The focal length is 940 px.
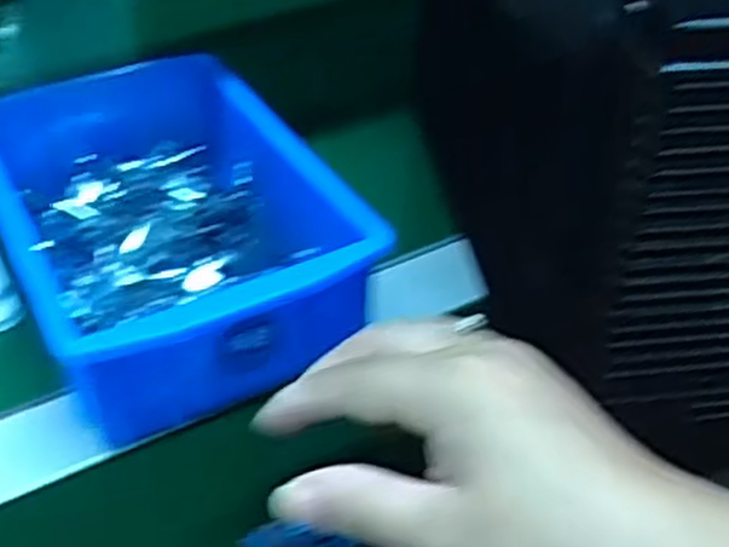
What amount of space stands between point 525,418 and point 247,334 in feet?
0.474

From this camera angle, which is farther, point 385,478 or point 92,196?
point 92,196

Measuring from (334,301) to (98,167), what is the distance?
0.517 feet

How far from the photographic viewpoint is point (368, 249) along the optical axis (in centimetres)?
37.1

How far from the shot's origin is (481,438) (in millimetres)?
255

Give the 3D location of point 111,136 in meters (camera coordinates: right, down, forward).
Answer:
(-0.130, -0.071, 0.482)

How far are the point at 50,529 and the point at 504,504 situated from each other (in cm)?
18.1

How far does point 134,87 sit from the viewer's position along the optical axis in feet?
1.597

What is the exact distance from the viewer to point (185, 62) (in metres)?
0.492

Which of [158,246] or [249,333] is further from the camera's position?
[158,246]

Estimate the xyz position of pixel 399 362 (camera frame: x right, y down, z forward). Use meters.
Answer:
(0.010, 0.026, 0.276)

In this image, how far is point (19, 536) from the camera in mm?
340

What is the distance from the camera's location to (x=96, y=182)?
17.91 inches

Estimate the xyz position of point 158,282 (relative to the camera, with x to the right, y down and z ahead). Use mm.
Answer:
(-90, 4, 411)

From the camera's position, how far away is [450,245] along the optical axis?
1.561 feet

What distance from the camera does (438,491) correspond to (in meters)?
0.260

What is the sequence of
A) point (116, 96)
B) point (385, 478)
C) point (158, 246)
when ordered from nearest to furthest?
point (385, 478) < point (158, 246) < point (116, 96)

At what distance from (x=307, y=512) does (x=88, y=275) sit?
17.7cm

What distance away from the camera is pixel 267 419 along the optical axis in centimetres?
30.2

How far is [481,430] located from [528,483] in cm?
1.9

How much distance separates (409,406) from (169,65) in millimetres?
289

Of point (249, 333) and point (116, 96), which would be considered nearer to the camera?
point (249, 333)

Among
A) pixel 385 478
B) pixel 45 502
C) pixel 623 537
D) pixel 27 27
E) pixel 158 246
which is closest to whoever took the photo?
pixel 623 537
